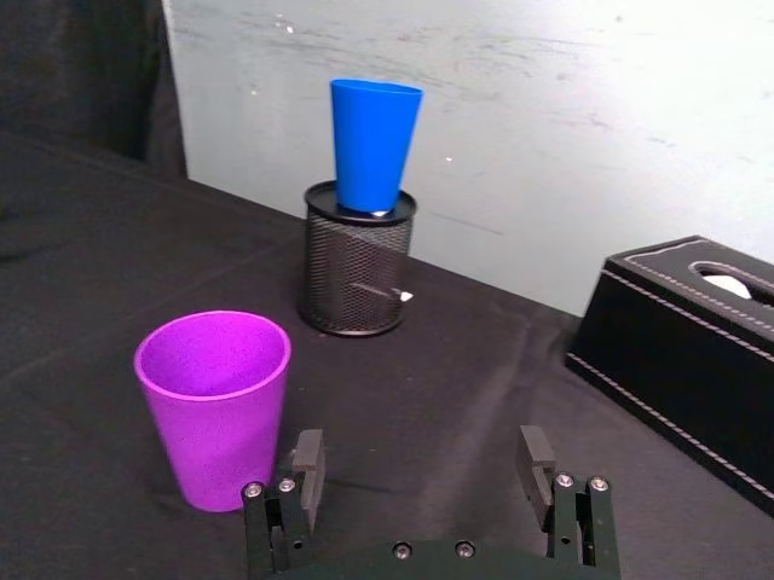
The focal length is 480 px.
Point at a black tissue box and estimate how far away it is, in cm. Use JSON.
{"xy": [689, 351], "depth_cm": 29.0}
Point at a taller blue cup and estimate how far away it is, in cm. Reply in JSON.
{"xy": [376, 144], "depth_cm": 31.0}
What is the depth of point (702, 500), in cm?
27.3
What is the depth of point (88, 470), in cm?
24.0
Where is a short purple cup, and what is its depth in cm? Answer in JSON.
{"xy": [215, 405], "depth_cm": 17.9}
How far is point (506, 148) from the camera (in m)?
0.68
